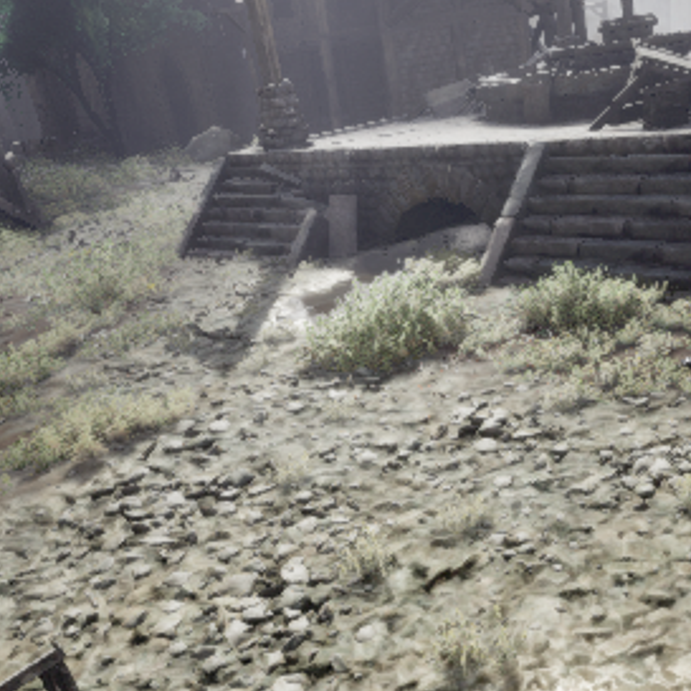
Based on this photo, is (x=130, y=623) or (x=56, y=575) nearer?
(x=130, y=623)

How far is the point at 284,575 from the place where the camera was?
529cm

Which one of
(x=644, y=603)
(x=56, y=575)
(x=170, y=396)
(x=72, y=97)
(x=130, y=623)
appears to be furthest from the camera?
(x=72, y=97)

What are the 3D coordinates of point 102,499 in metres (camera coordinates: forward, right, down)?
(7.07, -2.01, 1.35)

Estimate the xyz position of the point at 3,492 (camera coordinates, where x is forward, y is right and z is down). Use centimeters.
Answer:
(754, -296, 136)

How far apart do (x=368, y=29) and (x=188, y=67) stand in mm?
11450

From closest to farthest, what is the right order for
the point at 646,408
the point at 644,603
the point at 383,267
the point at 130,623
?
the point at 644,603
the point at 130,623
the point at 646,408
the point at 383,267

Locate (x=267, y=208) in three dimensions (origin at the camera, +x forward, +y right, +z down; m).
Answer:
(16.46, -1.37, -2.46)

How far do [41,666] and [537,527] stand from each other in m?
3.07

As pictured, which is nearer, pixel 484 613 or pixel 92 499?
pixel 484 613

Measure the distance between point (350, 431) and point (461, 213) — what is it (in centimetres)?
929

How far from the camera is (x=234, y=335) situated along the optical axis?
35.9 feet

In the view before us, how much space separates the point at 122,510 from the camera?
6755 mm

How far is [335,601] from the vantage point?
4.96 meters

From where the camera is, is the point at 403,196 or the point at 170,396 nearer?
the point at 170,396

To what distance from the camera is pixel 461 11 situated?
31046 millimetres

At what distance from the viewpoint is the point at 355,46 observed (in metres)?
36.0

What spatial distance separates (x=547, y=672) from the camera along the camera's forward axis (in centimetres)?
394

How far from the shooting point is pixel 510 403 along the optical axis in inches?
289

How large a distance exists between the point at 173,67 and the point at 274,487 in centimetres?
4338

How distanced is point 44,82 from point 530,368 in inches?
1715

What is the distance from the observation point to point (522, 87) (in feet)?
49.8

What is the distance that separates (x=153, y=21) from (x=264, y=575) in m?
36.2
